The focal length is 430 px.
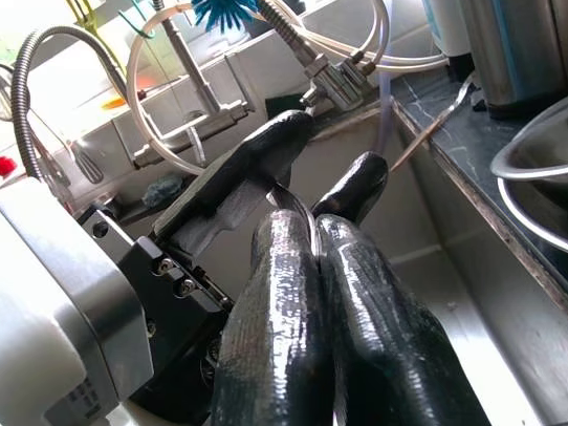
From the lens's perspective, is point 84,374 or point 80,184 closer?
point 84,374

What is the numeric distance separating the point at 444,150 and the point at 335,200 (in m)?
0.218

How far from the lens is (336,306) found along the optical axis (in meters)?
0.067

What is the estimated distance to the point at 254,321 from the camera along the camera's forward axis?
0.063 m

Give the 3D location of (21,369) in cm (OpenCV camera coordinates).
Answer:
(-4.2, 2.5, 6.5)

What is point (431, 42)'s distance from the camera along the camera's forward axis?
1.613 feet

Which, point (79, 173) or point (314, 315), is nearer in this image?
point (314, 315)

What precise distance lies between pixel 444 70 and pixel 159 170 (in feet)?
1.314

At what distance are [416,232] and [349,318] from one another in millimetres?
541

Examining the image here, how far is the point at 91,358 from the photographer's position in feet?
0.242

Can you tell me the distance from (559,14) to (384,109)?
22.9 cm

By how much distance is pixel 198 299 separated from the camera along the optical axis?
137 millimetres

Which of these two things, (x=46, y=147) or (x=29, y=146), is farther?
(x=46, y=147)

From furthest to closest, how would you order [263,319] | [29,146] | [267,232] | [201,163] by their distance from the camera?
[201,163]
[29,146]
[267,232]
[263,319]

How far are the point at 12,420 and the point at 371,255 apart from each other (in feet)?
0.213

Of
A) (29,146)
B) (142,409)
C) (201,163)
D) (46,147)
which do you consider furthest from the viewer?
(46,147)

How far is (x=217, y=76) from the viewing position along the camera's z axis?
1.782 feet

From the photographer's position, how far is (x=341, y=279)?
0.071m

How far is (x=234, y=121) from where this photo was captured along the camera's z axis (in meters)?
0.545

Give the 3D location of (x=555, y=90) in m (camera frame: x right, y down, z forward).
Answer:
(0.195, -0.088, 0.306)

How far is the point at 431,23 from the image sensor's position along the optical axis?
1.440ft

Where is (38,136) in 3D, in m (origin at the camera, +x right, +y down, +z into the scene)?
(-0.373, -0.115, 0.613)

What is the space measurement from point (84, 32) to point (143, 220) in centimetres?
26.2
